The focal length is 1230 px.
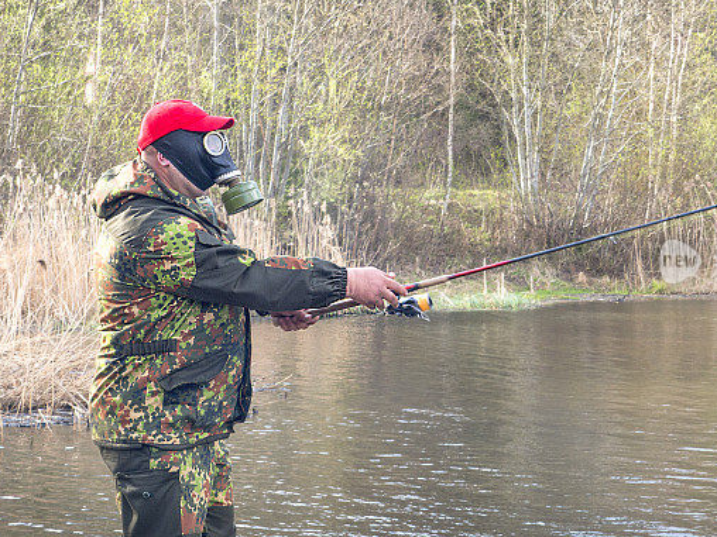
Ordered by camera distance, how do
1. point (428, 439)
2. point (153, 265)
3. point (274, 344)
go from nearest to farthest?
point (153, 265) → point (428, 439) → point (274, 344)

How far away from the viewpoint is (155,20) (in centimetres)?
1835

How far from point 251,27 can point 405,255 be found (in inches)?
190

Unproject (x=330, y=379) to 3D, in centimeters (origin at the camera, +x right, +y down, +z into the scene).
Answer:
(-25, 100, 1107)

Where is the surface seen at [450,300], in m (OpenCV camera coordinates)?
(1.43, 0.50, 18.90)

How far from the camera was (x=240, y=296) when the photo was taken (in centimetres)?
352

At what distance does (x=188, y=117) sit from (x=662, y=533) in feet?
11.2

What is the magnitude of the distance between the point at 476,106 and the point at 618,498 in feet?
72.9

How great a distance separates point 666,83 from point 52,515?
20053 mm

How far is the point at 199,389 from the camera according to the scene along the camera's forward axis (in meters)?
3.64

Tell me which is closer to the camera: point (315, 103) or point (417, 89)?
point (315, 103)

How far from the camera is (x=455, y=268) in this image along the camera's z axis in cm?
2218

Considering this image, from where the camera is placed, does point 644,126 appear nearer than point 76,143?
No

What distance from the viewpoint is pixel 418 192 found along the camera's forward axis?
24135 mm

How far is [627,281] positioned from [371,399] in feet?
40.5

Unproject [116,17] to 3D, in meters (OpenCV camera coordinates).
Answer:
(-3.45, -3.59, 17.63)

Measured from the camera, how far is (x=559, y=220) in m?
22.2

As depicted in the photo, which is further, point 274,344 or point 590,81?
point 590,81

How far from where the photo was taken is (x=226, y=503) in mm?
3801

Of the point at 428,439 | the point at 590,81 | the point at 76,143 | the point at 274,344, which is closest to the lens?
the point at 428,439

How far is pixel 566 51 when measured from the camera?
23.6m

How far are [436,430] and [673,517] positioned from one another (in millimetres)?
2707

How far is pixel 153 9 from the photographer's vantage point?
1808cm
